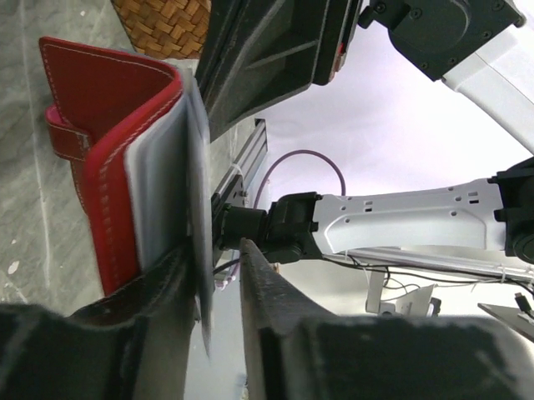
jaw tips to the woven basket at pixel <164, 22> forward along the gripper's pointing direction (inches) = 8
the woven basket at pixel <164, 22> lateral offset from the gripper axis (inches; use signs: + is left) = 2
